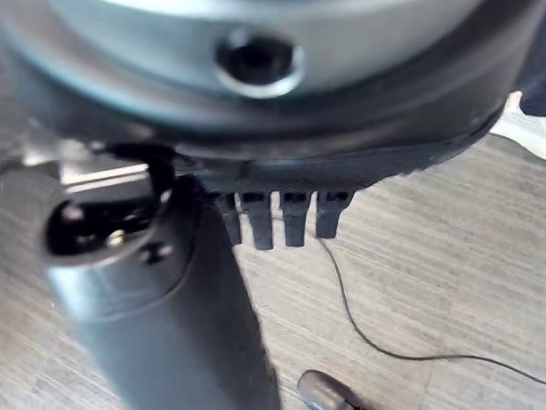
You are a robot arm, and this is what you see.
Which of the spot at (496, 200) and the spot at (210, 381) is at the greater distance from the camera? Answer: the spot at (496, 200)
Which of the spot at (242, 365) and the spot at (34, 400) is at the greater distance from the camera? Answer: the spot at (34, 400)
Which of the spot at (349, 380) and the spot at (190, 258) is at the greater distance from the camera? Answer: the spot at (349, 380)
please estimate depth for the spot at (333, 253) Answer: approx. 0.645m
